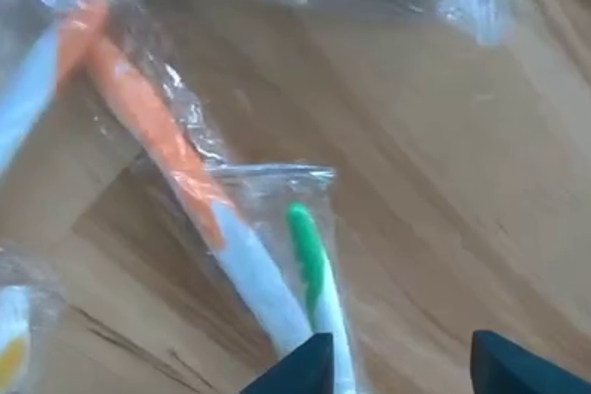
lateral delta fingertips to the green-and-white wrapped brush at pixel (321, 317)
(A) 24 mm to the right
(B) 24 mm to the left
B
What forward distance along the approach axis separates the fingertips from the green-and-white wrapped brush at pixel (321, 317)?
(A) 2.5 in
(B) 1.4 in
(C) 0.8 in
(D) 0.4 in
B
